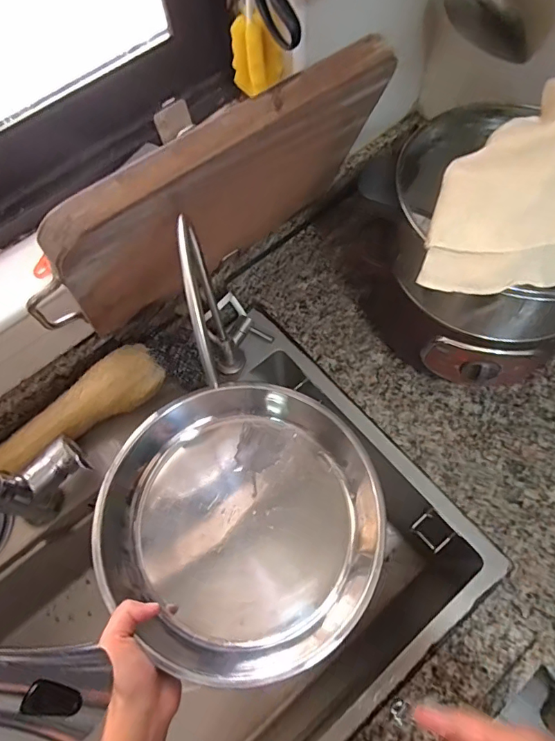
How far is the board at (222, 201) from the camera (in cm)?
49.0
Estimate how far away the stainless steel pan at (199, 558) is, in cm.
48.3
